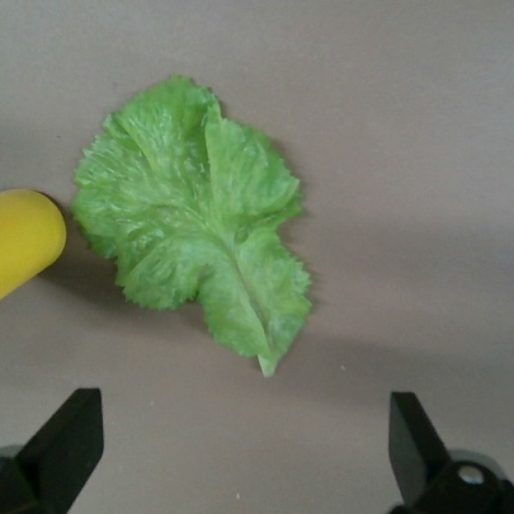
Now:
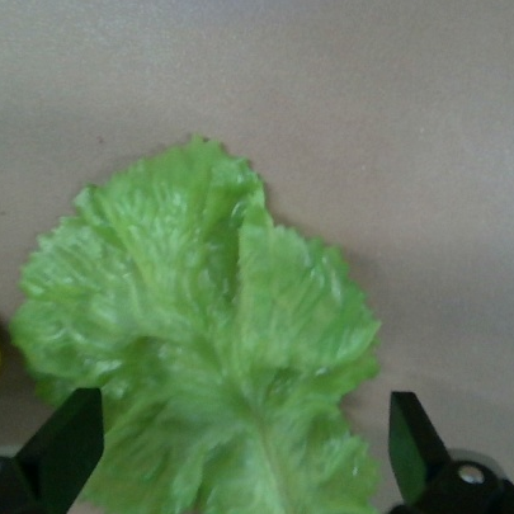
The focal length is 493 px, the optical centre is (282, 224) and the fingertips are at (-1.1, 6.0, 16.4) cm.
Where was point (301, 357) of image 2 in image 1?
[250, 202]
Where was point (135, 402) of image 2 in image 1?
[153, 247]
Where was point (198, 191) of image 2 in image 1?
[178, 107]
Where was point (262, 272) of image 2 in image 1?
[219, 149]
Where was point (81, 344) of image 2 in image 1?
[117, 212]
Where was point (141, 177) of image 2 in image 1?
[142, 100]
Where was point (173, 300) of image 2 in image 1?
[169, 177]
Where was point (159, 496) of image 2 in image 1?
[171, 293]
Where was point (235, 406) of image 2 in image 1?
[215, 242]
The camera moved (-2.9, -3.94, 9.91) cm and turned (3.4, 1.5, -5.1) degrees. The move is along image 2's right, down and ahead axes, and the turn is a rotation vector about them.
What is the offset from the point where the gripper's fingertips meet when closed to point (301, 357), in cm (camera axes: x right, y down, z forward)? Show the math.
Same point in image 1: (250, 202)
Lens distortion: small
With the camera's turn undone = (250, 202) rotated by (-3.4, -1.5, 5.1) degrees = (238, 228)
Shift in y = 228 - 357 = -129 px
Pixels from centre = 228 - 224 = 4 px
Depth = (focal length · move down - pixels from centre · move ahead) / shift = (493 · (-3.94) - 4 · 9.91) / (-129) = (-1942.42 - 39.64) / (-129) = -1982.06 / (-129) = 15.4 cm
Right of the camera = (x - centre x) · depth / focal length = (301 - 282) · 15.4 / 493 = 0.6 cm
Down from the camera = (y - centre y) · depth / focal length = (357 - 224) · 15.4 / 493 = 4.2 cm
Offset = (right, down, depth) - fingertips = (0.6, 4.2, 15.4) - (-1.1, 6.0, 16.4) = (1.7, -1.8, -1.0) cm
Between the fingers? no
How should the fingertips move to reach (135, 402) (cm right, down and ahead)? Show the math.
Same point in image 1: (153, 247)
Lens distortion: small
With the camera's turn undone = (153, 247) rotated by (-3.4, -1.5, 5.1) degrees = (136, 264)
Shift in y = 264 - 402 = -138 px
Pixels from centre = 264 - 224 = 40 px
Depth = (focal length · move down - pixels from centre · move ahead) / shift = (493 · (-3.94) - 40 · 9.91) / (-138) = (-1942.42 - 396.4) / (-138) = -2338.82 / (-138) = 16.9 cm
Right of the camera = (x - centre x) · depth / focal length = (135 - 282) · 16.9 / 493 = -5.0 cm
Down from the camera = (y - centre y) · depth / focal length = (402 - 224) · 16.9 / 493 = 6.1 cm
Offset = (right, down, depth) - fingertips = (-5.0, 6.1, 16.9) - (-1.1, 6.0, 16.4) = (-3.9, 0.1, 0.5) cm
Between the fingers? maybe
